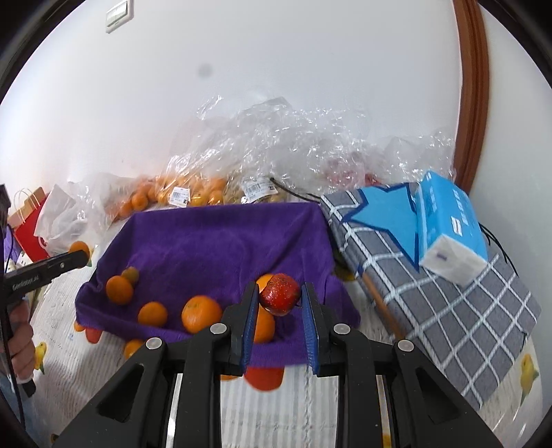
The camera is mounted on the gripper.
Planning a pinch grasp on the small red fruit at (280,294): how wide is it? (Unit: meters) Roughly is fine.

Looks like 0.02 meters.

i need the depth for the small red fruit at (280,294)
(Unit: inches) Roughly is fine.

Its depth is about 4 inches.

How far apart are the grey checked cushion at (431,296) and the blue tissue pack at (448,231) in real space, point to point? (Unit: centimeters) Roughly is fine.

Looks like 7 centimeters.

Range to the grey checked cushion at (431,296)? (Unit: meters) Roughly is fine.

Depth: 0.17 meters.

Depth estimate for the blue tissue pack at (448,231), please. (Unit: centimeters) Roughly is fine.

Maybe 17 centimeters.

